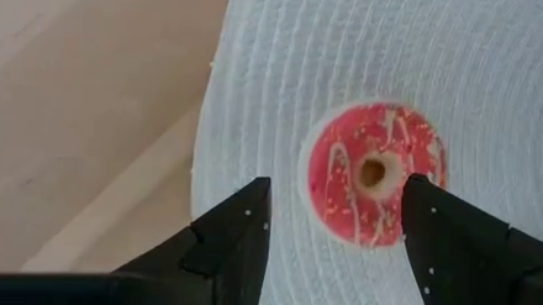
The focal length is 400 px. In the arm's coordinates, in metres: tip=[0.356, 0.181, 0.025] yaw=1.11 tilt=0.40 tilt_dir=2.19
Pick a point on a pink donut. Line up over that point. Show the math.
Pink donut: pixel (374, 172)
Spot straight below the gripper: (329, 190)
Gap right in the picture ~ 0.014 m
Gap up in the picture ~ 0.005 m
Picture right, in the arm's axes = (cos(yaw), sin(yaw)) = (cos(1.11), sin(1.11)) = (0.445, 0.896)
Picture up, in the arm's axes = (-sin(yaw), cos(yaw)) = (-0.896, 0.445)
Move = gap right * picture right + gap up * picture up = 0.014 * (0.445, 0.896) + 0.005 * (-0.896, 0.445) = (0.002, 0.015) m
Target = tip + move = (0.356, 0.181) + (0.002, 0.015) = (0.358, 0.196) m
Length of the move = sqrt(0.002**2 + 0.015**2) = 0.015 m
Lined up before moving (within 0.02 m)? 0.015 < 0.02, so yes
